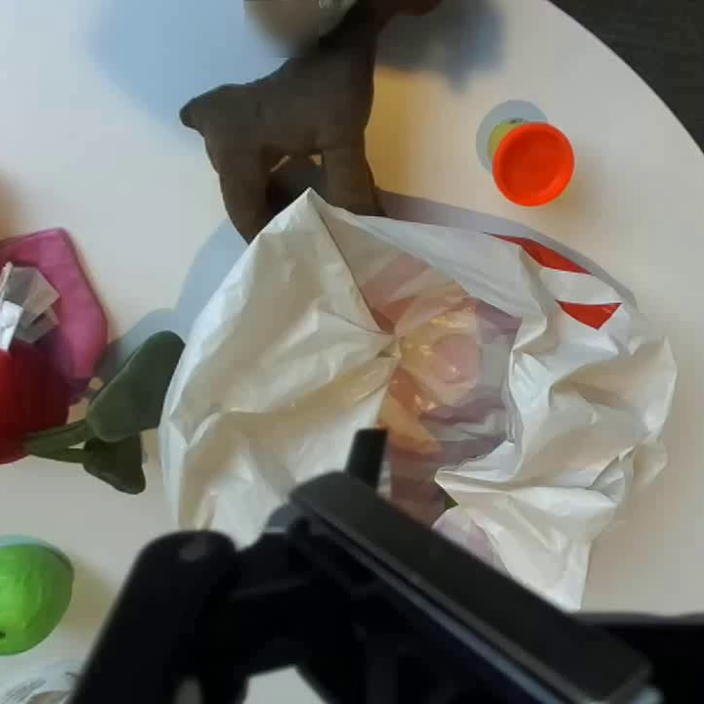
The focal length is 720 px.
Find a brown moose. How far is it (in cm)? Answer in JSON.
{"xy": [298, 121], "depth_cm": 41.0}
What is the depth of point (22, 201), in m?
0.465
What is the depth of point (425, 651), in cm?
9.2
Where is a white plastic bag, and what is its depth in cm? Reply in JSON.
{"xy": [259, 381], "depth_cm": 44.4}
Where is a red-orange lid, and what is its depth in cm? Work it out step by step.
Location: (533, 162)
Endpoints: (503, 194), (563, 134)
Span in the image = √((563 − 503)² + (194 − 134)²) = 85 px
True span ≈ 5.1 cm
Distance = focal length × true span ÷ span in the image = 720 × 5.1 ÷ 85 = 43.2 cm
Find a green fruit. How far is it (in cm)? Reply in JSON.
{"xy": [16, 598], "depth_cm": 54.4}
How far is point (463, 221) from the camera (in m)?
0.514
